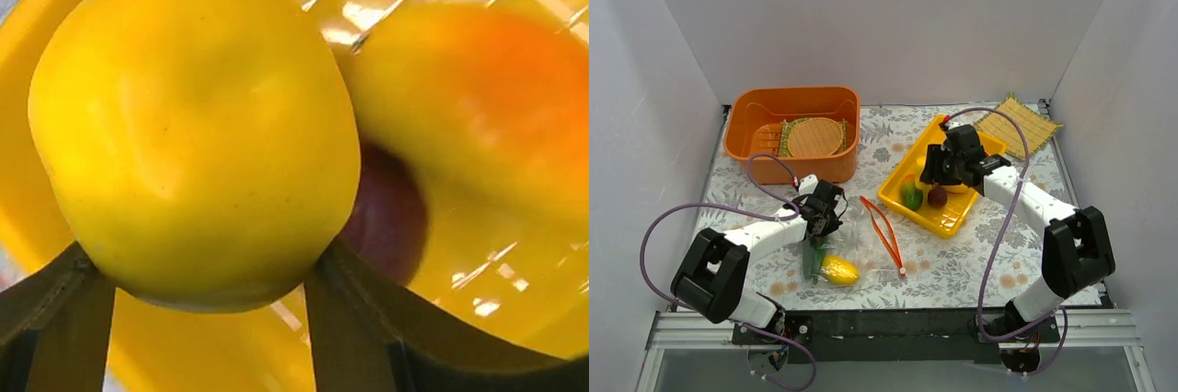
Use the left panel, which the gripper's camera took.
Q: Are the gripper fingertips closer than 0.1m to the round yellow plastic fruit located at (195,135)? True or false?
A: true
